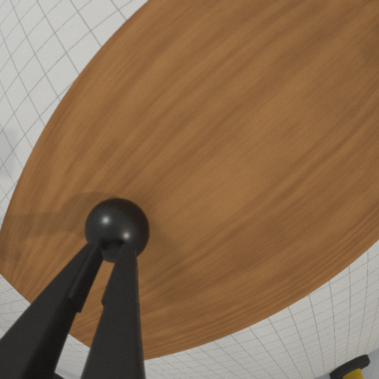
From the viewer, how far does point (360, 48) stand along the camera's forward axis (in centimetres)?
8.5

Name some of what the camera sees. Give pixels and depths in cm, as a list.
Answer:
- ball (117,228): 10.3 cm

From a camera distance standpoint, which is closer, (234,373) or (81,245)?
(81,245)

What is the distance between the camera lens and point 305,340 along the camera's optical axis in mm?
188

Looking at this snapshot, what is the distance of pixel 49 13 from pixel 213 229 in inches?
7.70

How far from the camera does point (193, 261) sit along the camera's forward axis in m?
0.149

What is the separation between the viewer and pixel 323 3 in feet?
0.256

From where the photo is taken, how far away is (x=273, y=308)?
0.164 m

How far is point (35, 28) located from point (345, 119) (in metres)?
0.224

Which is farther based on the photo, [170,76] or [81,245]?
[81,245]

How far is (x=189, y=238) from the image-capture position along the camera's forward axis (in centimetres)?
14.2

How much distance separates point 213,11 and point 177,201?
0.387 feet

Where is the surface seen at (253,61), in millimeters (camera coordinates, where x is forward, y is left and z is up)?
(100, -36, 70)

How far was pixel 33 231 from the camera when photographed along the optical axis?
0.156 m

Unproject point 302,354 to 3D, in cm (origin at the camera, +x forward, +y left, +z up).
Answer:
(20.3, -16.2, -22.9)

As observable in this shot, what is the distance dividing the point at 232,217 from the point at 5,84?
204mm

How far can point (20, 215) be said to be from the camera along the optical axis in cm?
15.1

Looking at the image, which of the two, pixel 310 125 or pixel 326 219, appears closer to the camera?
pixel 310 125
